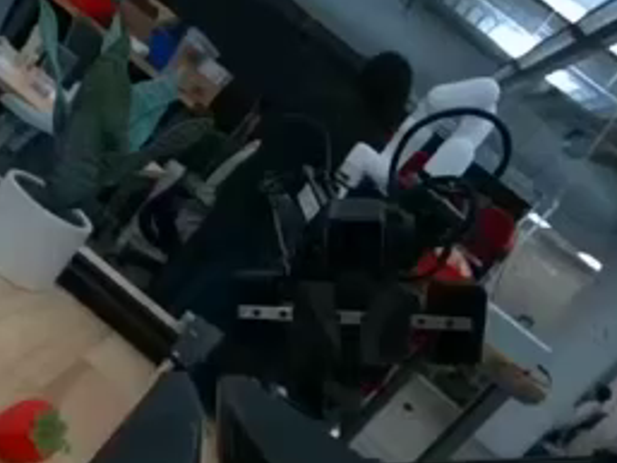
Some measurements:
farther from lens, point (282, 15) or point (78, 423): point (282, 15)
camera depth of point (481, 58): 486 cm
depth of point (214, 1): 470 cm
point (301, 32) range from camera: 474 cm
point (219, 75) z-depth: 449 cm
